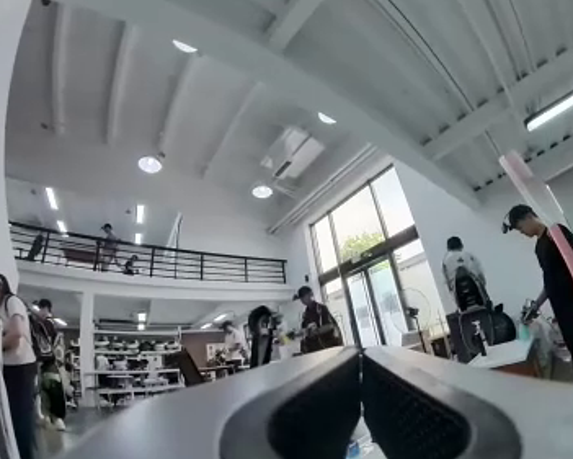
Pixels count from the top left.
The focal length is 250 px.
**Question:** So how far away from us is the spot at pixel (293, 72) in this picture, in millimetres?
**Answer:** about 1417 millimetres

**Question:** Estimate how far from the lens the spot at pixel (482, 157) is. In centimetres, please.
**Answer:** about 254.9 centimetres

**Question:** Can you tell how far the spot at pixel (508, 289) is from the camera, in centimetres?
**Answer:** about 268.8 centimetres

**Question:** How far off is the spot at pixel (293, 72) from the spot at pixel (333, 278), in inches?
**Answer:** about 233.5 inches

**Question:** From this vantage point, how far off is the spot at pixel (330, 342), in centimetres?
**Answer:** about 285.6 centimetres

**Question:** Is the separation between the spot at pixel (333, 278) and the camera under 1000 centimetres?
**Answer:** yes

